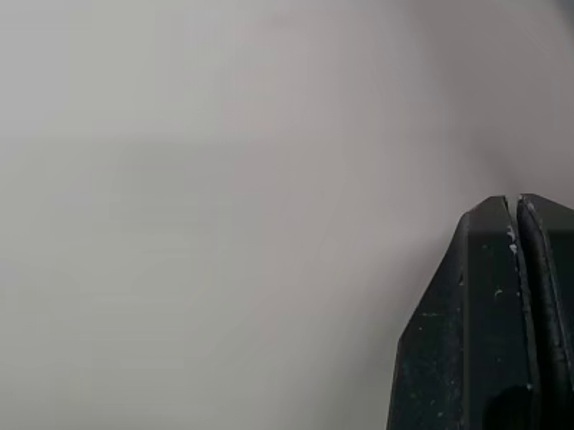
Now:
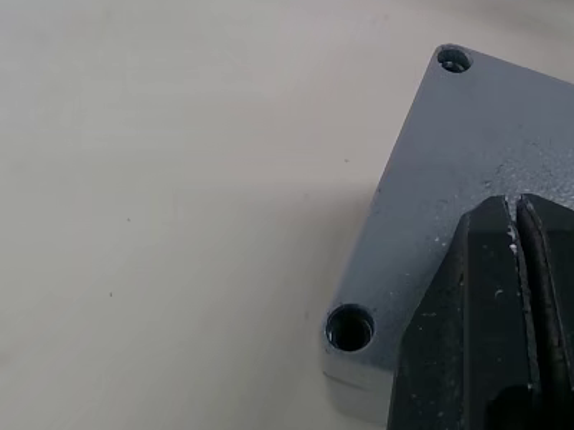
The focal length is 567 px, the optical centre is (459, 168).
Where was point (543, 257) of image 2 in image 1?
on the gripper
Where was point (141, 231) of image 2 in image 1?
out of view
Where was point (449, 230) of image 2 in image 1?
moved
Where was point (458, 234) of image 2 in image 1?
on the gripper
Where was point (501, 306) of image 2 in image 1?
on the gripper
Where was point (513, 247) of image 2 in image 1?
on the gripper
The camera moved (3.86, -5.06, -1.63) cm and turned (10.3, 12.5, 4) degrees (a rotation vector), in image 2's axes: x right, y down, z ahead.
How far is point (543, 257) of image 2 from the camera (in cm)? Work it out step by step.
In image 1: it moves with the camera, so can't triangulate
Estimated depth ≈ 7.6 cm
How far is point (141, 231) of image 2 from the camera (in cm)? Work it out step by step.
In image 1: out of view, so can't triangulate
Estimated depth ≈ 14.3 cm
